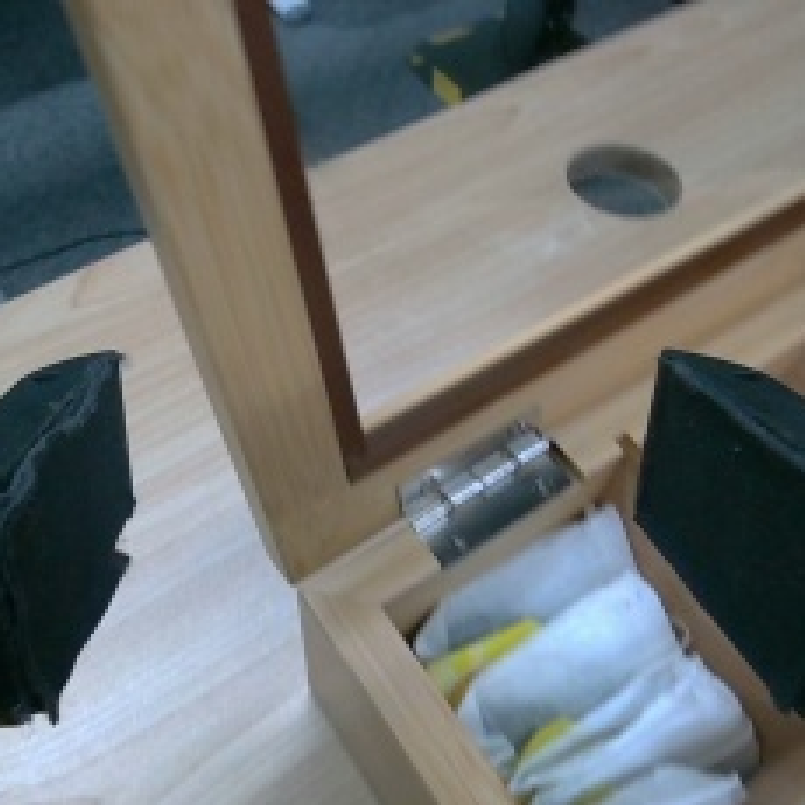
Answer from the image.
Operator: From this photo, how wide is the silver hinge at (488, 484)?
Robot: 0.018 m
